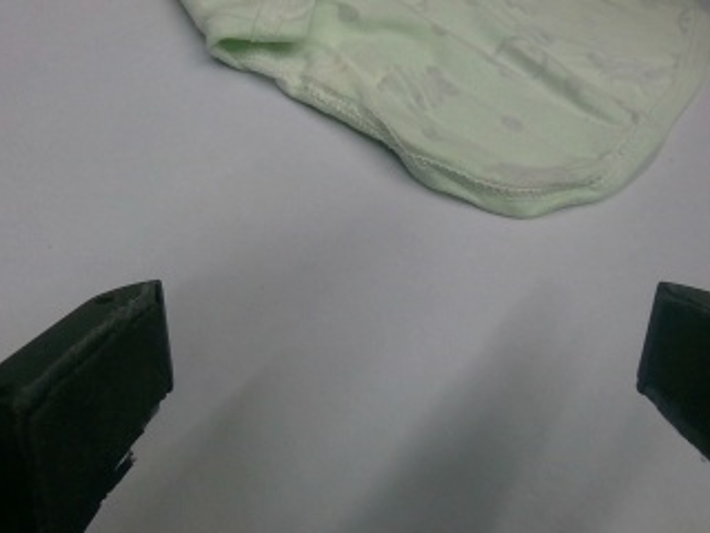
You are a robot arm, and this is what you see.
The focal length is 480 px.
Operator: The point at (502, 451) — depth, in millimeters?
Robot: about 115 millimeters
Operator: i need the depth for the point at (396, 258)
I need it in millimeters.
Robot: about 141 millimeters
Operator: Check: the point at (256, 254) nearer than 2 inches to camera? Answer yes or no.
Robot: no
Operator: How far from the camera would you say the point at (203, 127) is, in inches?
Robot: about 6.3 inches
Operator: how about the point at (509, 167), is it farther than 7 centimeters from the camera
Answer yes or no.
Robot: yes
